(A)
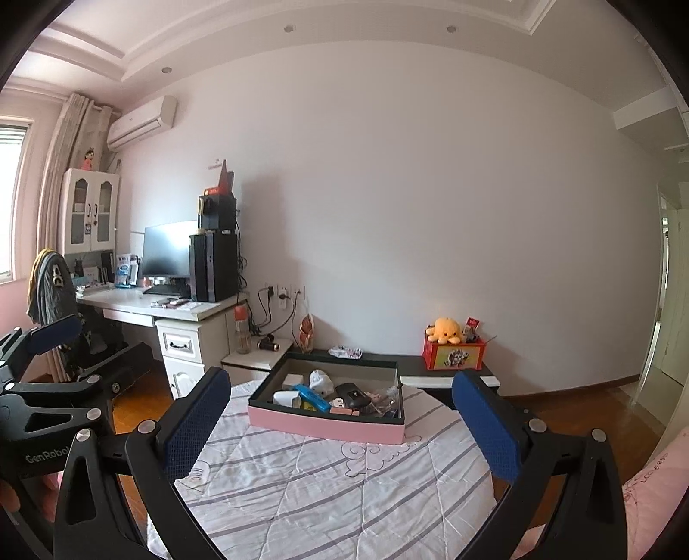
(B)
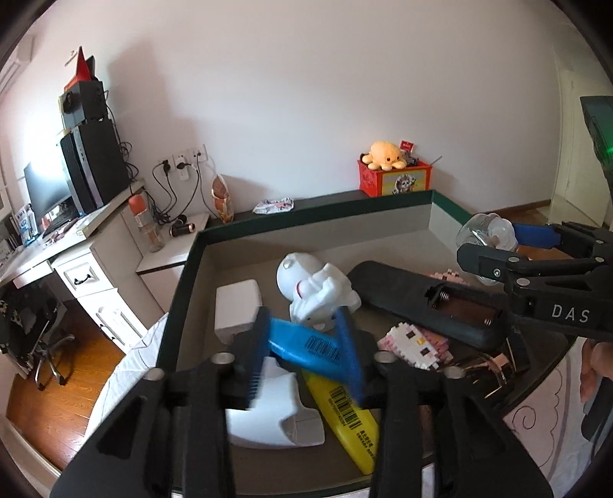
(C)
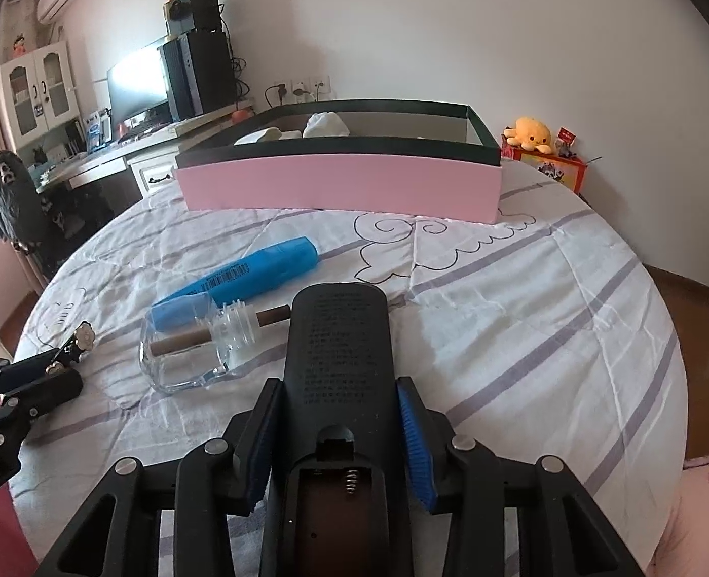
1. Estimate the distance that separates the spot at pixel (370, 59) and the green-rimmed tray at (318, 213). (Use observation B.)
112 cm
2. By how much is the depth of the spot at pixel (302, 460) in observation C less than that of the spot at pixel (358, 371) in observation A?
55 cm
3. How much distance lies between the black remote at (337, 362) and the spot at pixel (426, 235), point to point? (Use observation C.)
12 cm
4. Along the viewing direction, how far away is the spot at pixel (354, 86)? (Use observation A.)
132 cm
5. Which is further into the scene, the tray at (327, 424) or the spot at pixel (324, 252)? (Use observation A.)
The spot at pixel (324, 252)
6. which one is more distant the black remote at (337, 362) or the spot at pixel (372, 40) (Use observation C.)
The spot at pixel (372, 40)
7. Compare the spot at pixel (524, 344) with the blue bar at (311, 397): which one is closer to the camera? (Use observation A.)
The blue bar at (311, 397)
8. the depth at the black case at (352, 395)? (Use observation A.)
50 cm
